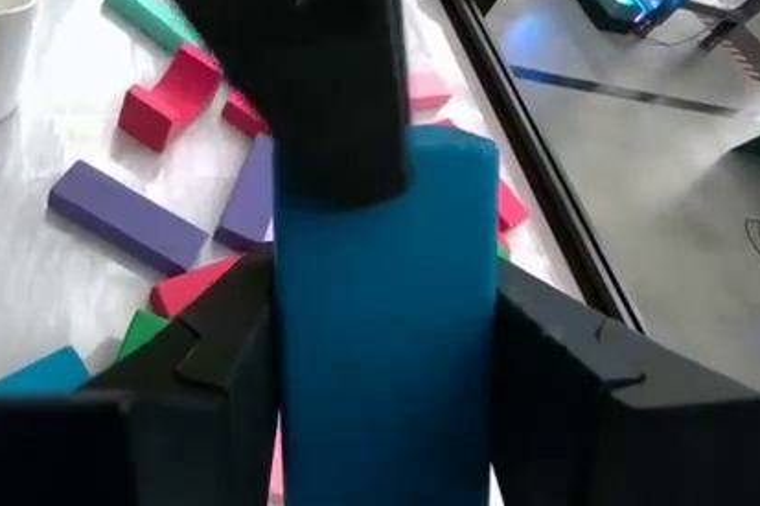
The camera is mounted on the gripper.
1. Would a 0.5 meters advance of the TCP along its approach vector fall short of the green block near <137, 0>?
No.
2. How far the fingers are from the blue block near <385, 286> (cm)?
2.8 centimeters, roughly.
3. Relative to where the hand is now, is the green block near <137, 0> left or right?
Pretty sure it's left.
